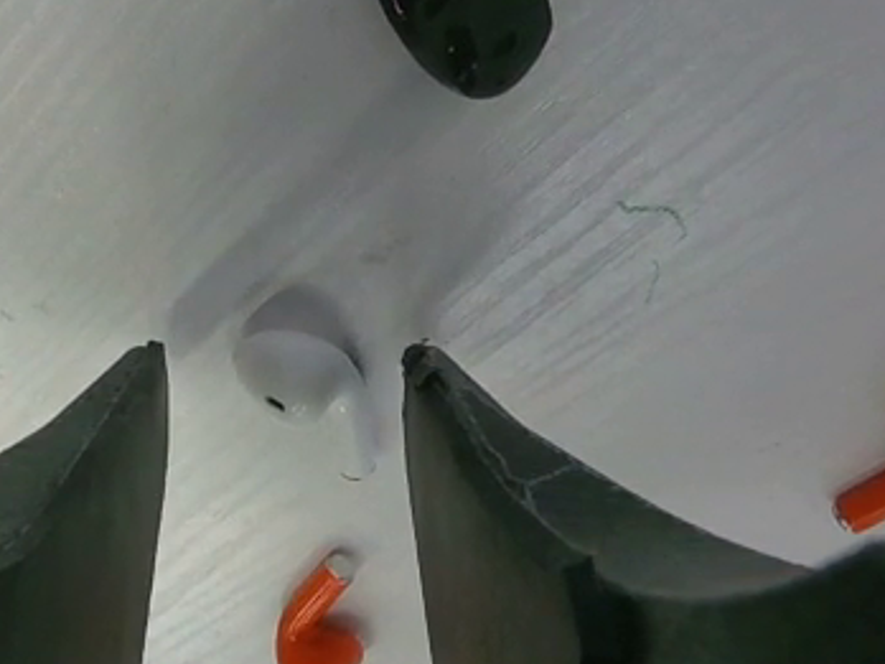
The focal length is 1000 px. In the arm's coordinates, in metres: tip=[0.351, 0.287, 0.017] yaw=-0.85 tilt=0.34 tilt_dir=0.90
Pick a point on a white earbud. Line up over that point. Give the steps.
White earbud: at (301, 359)
Spot straight below the gripper: (285, 364)
Offset right in the picture ≈ 0.002 m
Offset up in the picture ≈ 0.001 m
Picture right, in the arm's axes = (cos(yaw), sin(yaw)) = (cos(-0.85), sin(-0.85)) = (0.660, -0.751)
Picture up, in the arm's axes = (-sin(yaw), cos(yaw)) = (0.751, 0.660)
Move = offset right × picture right + offset up × picture up = 0.002 × (0.660, -0.751) + 0.001 × (0.751, 0.660) = (0.002, -0.001) m
New position = tip + move = (0.351, 0.287) + (0.002, -0.001) = (0.353, 0.286) m
Length of the move = √(0.002² + (-0.001)²) = 0.002 m
Lined up before moving (within 0.02 m)? 0.002 < 0.02, so yes
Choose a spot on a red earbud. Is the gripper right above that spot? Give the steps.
Red earbud: at (319, 634)
Spot straight below the gripper: (285, 364)
Offset right in the picture ≈ 0.006 m
Offset up in the picture ≈ -0.068 m
Picture right, in the arm's axes = (cos(yaw), sin(yaw)) = (cos(-0.85), sin(-0.85)) = (0.660, -0.751)
Picture up, in the arm's axes = (-sin(yaw), cos(yaw)) = (0.751, 0.660)
Move = offset right × picture right + offset up × picture up = 0.006 × (0.660, -0.751) + (-0.068) × (0.751, 0.660) = (-0.047, -0.049) m
New position = tip + move = (0.351, 0.287) + (-0.047, -0.049) = (0.304, 0.238) m
Length of the move = √((-0.047)² + (-0.049)²) = 0.068 m
Lined up (within 0.02 m)? 0.068 ≥ 0.02, so no
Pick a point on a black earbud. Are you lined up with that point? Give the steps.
Black earbud: at (453, 13)
Spot straight below the gripper: (285, 364)
Offset right in the picture ≈ 0.020 m
Offset up in the picture ≈ 0.056 m
Picture right, in the arm's axes = (cos(yaw), sin(yaw)) = (cos(-0.85), sin(-0.85)) = (0.660, -0.751)
Picture up, in the arm's axes = (-sin(yaw), cos(yaw)) = (0.751, 0.660)
Move = offset right × picture right + offset up × picture up = 0.020 × (0.660, -0.751) + 0.056 × (0.751, 0.660) = (0.055, 0.022) m
New position = tip + move = (0.351, 0.287) + (0.055, 0.022) = (0.406, 0.309) m
Length of the move = √(0.055² + 0.022²) = 0.059 m
Lined up (within 0.02 m)? 0.059 ≥ 0.02, so no
